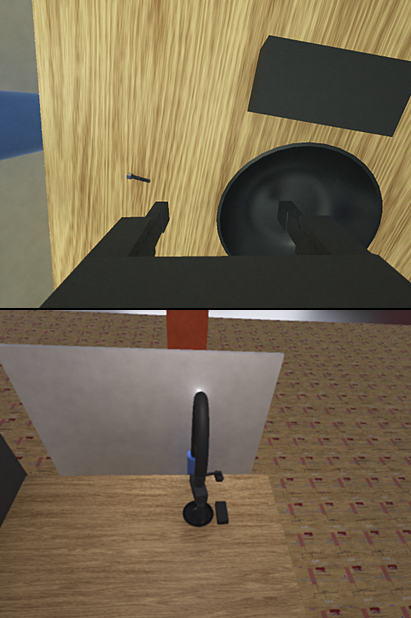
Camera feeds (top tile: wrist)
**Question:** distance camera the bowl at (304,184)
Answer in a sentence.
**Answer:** The bowl at (304,184) lies at roughly 178 millimeters from the camera.

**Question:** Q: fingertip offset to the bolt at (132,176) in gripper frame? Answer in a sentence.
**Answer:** I can touch the bolt at (132,176) with my fingertips by moving 88 millimeters to the left, 24 millimeters up and 22 millimeters forward.

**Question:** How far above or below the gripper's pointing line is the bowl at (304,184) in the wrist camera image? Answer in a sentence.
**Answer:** Looking through the wrist camera, the vertical separation between the gripper's forward line and the bowl at (304,184) is 18 millimeters up.

